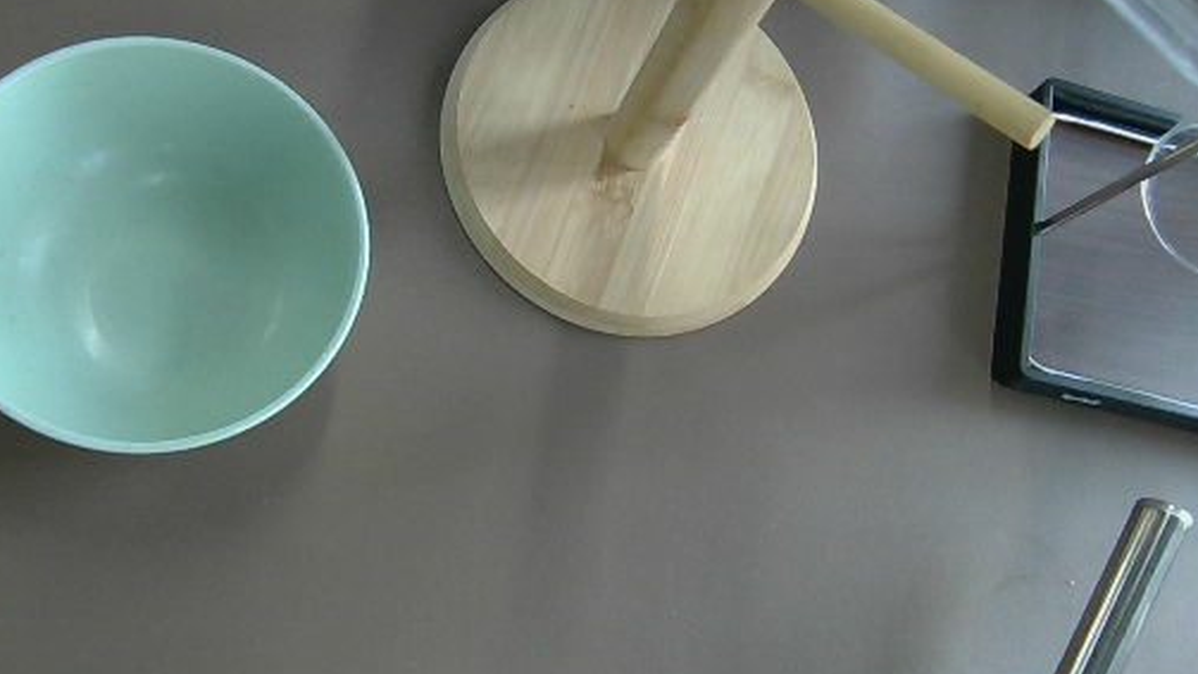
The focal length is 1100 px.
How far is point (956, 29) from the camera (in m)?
0.475
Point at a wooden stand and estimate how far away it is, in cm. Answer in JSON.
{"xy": [632, 165], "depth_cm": 41.8}
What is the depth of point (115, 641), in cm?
36.7
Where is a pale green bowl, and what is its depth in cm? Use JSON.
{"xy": [144, 225], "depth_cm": 38.5}
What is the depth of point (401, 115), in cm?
42.2
